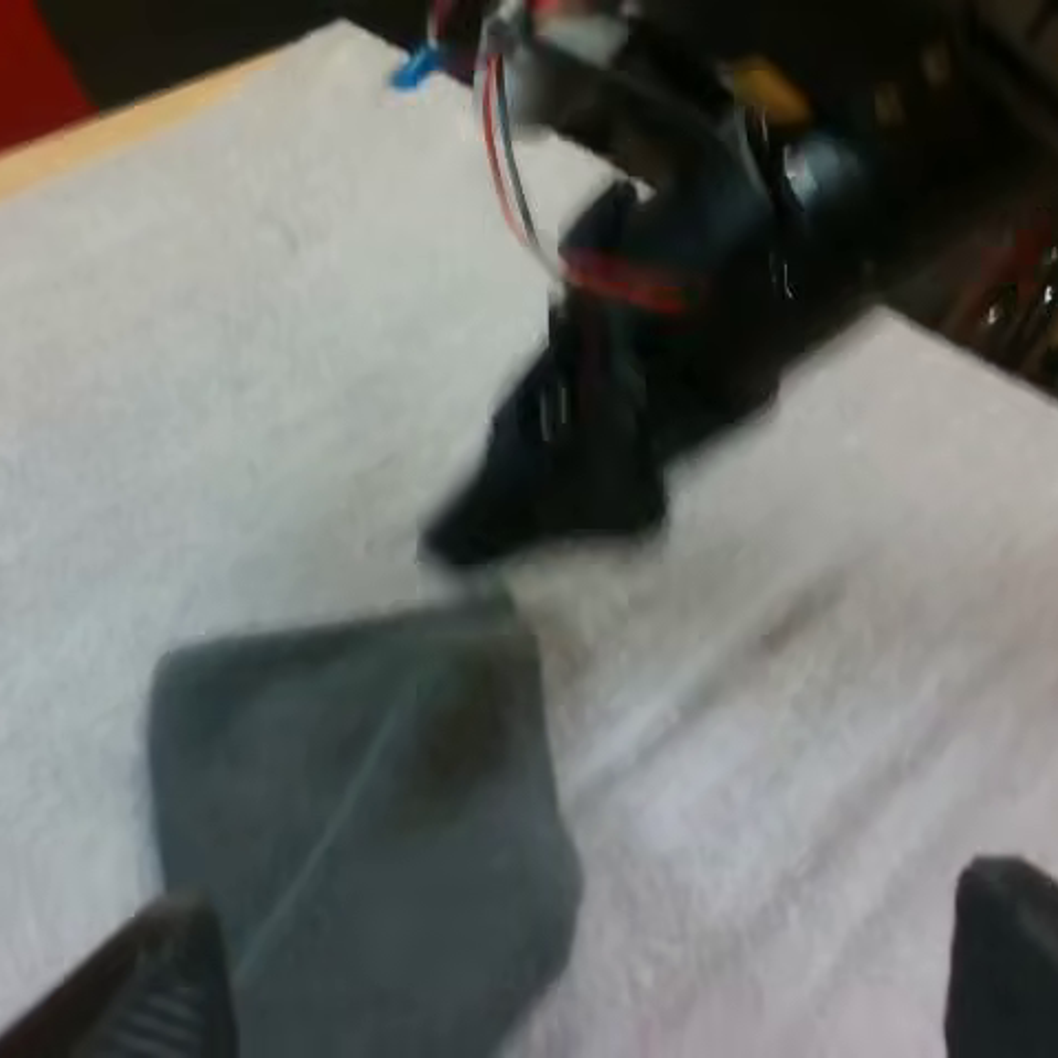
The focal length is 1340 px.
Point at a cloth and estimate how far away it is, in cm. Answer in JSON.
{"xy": [358, 805], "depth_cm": 44.5}
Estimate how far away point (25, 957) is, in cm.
40.6
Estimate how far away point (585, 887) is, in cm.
43.4
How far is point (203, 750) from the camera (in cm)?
45.6
